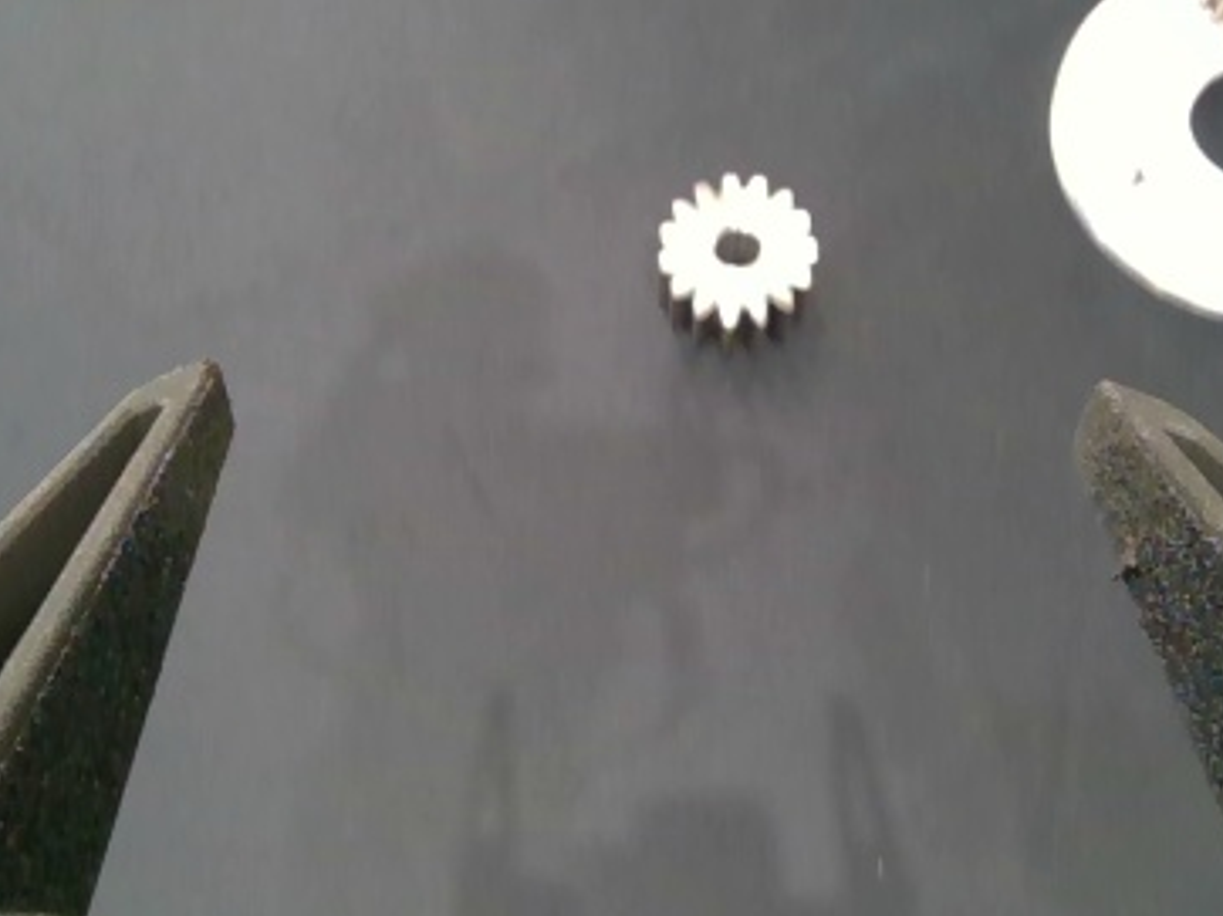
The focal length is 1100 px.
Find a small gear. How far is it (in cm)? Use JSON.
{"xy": [741, 251], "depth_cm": 36.7}
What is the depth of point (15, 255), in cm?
39.9
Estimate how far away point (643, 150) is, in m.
0.395
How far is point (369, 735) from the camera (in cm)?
34.2
